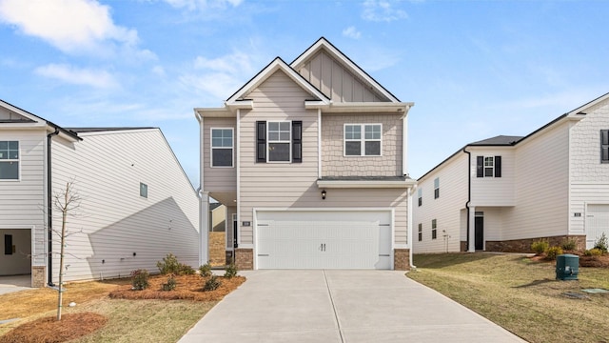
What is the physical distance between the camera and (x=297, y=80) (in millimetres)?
16281

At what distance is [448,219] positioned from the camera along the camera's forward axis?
26922mm

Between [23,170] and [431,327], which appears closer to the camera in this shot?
[431,327]

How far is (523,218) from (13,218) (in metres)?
22.1

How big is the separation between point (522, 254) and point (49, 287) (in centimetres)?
1884

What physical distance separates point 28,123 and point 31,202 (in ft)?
8.49

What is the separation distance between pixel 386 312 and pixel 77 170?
500 inches

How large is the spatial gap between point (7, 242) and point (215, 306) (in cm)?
1459

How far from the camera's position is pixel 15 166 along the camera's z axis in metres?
14.3

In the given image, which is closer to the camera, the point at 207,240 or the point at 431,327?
the point at 431,327

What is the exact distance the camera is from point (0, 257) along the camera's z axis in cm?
1870

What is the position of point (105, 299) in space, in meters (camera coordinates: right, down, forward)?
(-4.86, 3.12, 10.50)

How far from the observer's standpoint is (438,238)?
29109 mm

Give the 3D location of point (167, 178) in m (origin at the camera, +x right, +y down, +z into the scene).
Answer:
(-7.69, 0.40, 24.27)

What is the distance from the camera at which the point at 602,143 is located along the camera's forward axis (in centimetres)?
1844

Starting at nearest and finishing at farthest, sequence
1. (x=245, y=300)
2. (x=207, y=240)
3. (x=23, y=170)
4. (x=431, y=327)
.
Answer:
(x=431, y=327) → (x=245, y=300) → (x=23, y=170) → (x=207, y=240)

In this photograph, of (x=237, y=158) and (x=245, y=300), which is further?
(x=237, y=158)

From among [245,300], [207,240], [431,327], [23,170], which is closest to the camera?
[431,327]

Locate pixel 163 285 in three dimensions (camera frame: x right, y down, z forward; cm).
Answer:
(-375, 302, 1143)

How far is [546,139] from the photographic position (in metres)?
20.1

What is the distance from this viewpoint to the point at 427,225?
31594mm

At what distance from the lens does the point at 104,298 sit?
1063 centimetres

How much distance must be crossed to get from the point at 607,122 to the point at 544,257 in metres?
6.65
